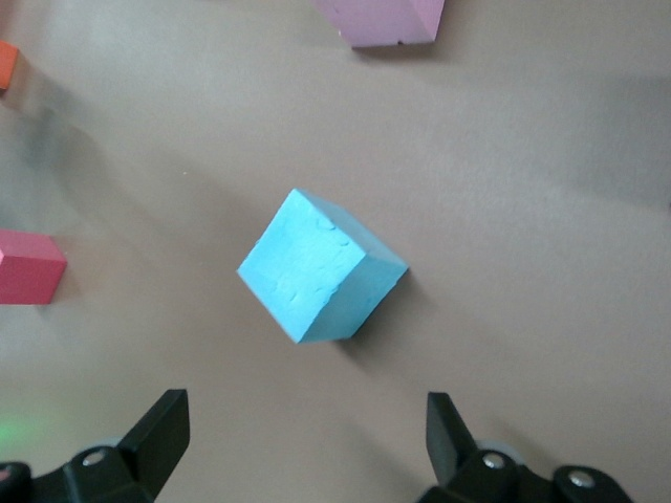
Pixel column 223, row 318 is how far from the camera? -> 0.324 m
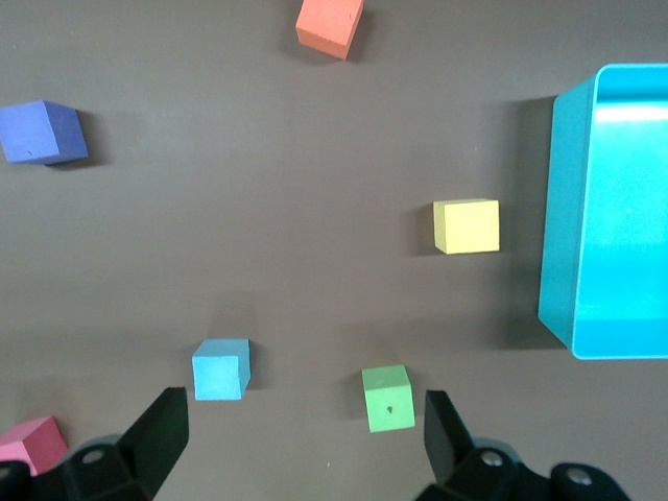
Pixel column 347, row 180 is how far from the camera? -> 0.528 m
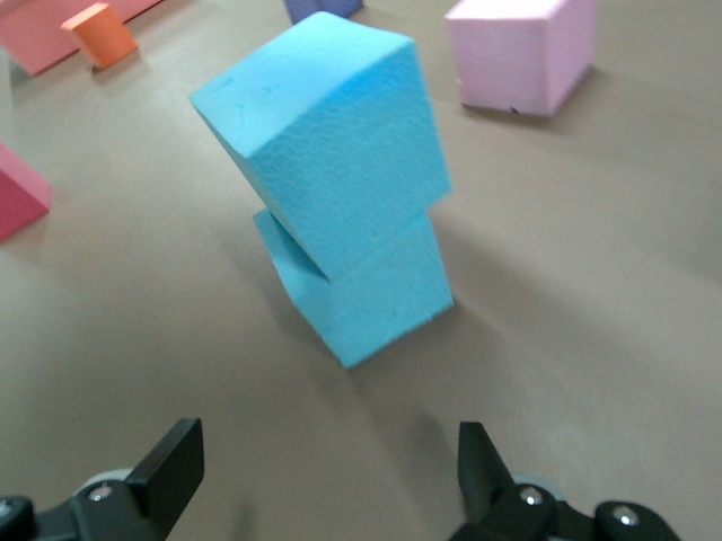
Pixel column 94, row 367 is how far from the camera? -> 0.262 m
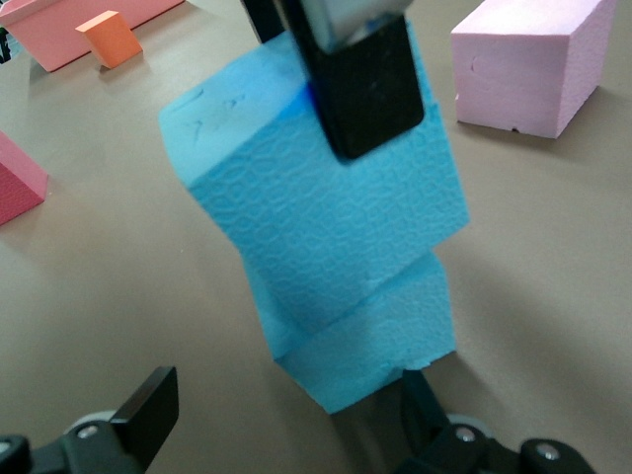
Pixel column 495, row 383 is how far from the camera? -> 0.148 m
